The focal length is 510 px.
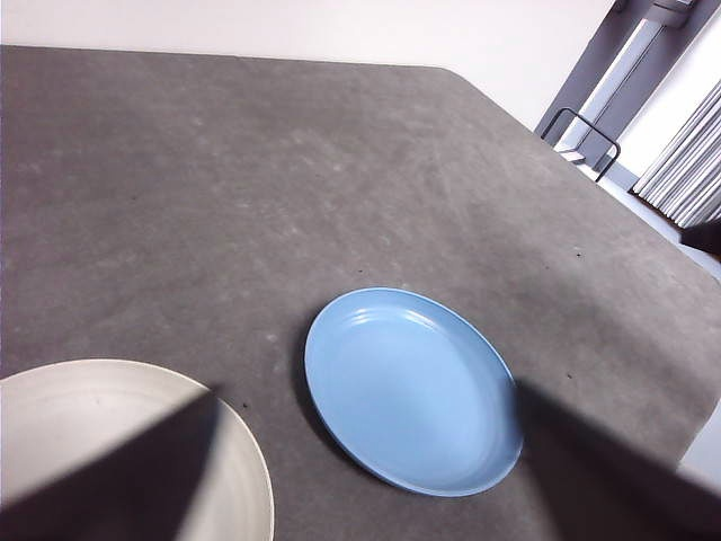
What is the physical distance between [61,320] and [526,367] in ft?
1.403

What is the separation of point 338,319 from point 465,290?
197 mm

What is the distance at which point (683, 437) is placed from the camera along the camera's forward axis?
553mm

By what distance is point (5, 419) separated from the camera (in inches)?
12.01

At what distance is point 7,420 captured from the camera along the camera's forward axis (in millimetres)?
306

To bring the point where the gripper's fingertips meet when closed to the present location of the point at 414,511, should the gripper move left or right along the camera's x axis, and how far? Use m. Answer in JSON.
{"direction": "right", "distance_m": 0.032}

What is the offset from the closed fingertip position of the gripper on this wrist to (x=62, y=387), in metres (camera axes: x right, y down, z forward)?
(-0.196, 0.044, 0.204)

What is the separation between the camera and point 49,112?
1.762 feet

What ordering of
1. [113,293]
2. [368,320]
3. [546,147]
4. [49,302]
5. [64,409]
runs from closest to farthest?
1. [64,409]
2. [49,302]
3. [113,293]
4. [368,320]
5. [546,147]

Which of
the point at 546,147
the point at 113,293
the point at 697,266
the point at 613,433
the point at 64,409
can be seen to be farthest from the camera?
the point at 546,147

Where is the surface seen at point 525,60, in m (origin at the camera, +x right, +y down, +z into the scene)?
(0.411, -0.554, 1.350)

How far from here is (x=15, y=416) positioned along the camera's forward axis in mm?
309

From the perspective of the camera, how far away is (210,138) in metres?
0.617

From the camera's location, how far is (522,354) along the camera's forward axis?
1.807 feet

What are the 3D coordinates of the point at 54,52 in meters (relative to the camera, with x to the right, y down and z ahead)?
(-0.379, -0.264, 0.618)

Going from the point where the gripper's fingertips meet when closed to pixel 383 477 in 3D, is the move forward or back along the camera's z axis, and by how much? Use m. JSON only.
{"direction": "forward", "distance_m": 0.238}

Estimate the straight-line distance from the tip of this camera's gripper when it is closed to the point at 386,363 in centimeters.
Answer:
33.8

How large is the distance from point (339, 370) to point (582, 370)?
0.298 m

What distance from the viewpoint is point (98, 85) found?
60.6 cm

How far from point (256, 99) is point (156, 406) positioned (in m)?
0.505

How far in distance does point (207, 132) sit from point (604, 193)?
74.4 centimetres

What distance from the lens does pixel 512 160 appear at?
36.62 inches

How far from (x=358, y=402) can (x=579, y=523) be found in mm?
336

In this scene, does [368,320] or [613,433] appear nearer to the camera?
[368,320]

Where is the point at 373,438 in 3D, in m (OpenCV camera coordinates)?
(0.003, 0.129, 0.395)

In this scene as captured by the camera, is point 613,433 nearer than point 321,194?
Yes

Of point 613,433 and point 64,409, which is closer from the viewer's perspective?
point 64,409
